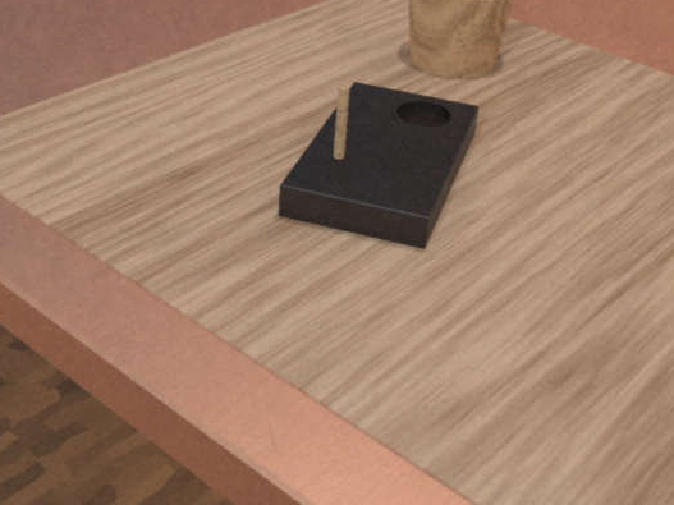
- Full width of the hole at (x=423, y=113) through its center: 3cm
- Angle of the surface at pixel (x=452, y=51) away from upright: 8°
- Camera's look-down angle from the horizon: 35°
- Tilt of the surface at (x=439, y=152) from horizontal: 0°
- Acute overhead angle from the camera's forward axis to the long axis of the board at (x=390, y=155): 15°
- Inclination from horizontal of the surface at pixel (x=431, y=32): 85°
